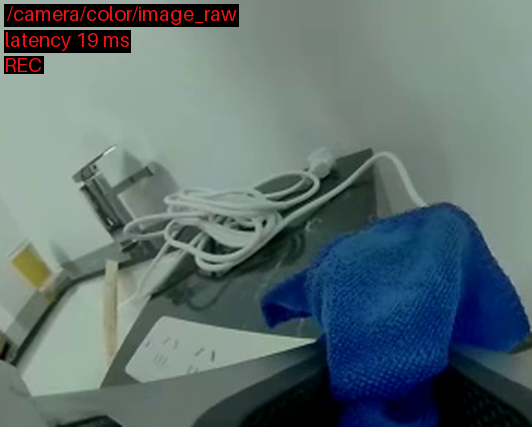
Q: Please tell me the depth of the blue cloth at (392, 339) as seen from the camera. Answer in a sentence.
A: I'd estimate 72 millimetres.
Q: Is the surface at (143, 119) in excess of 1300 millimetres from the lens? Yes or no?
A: no
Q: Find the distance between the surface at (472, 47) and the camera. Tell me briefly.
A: Looks like 305 millimetres.
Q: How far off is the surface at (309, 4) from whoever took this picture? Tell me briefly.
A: About 363 millimetres.
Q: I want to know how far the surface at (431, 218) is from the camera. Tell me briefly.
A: 95 millimetres.
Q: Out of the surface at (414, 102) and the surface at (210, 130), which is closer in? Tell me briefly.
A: Looks like the surface at (414, 102).
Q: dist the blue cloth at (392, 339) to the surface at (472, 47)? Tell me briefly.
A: Estimated: 457 millimetres.
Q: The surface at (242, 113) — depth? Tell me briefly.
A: Approximately 477 millimetres.
